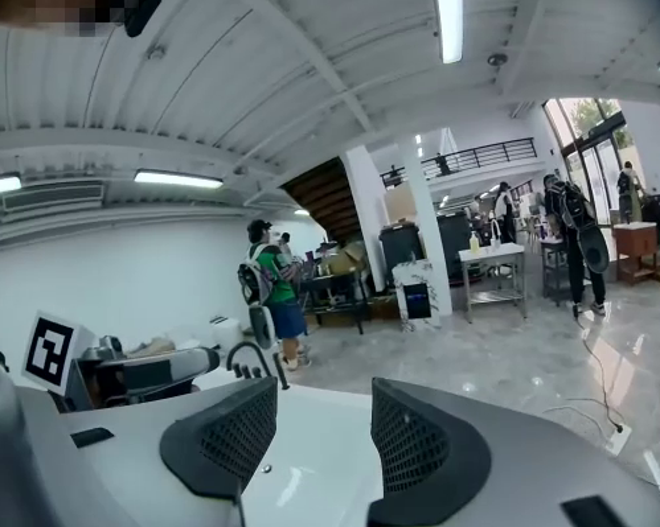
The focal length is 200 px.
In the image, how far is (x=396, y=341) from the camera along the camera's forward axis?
216.7cm

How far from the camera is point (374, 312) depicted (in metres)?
2.942

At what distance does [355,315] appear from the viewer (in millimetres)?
2615

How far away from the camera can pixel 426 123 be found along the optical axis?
2.344 m

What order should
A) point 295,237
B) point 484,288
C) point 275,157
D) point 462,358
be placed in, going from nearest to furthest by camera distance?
point 462,358 < point 484,288 < point 275,157 < point 295,237

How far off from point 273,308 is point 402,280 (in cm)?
148.5

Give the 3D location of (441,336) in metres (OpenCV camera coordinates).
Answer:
(1.245, 0.786, 1.983)

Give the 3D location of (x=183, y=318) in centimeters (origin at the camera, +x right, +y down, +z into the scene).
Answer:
(-246.8, 89.2, 279.6)

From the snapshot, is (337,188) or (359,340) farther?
(337,188)

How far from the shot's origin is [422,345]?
6.275ft

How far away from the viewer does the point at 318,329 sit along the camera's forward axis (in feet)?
10.436

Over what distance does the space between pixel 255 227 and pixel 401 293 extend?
178.3 centimetres

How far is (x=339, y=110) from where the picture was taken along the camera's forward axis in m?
2.261

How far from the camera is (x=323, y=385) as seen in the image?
1662 mm

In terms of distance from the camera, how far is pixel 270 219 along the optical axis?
5262 mm

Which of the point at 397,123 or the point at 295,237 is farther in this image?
the point at 295,237

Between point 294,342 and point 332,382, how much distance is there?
1.938 feet

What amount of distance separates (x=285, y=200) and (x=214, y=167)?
2.224 metres

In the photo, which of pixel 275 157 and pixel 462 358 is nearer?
pixel 462 358

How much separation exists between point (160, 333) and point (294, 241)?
433.1cm

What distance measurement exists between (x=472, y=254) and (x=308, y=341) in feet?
8.039

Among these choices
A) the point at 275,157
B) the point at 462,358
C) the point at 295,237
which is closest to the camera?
the point at 462,358

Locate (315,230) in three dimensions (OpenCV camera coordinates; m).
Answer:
(-0.518, -1.204, 7.217)
